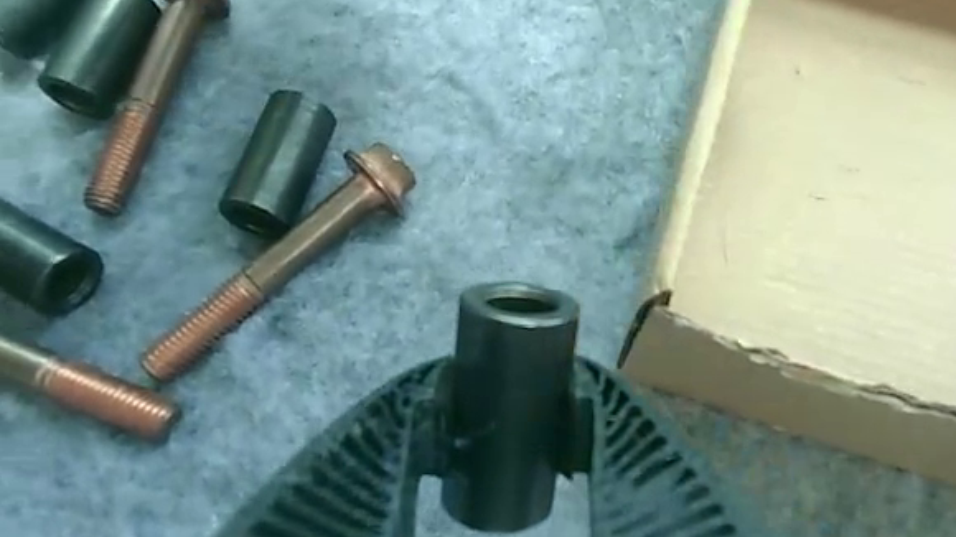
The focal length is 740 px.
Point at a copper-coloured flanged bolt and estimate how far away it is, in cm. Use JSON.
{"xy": [379, 186], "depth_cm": 18.0}
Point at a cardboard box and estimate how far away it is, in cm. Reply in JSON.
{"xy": [851, 295], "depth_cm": 18.5}
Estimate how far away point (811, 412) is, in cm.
14.8
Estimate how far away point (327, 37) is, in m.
0.214
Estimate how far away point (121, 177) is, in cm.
18.7
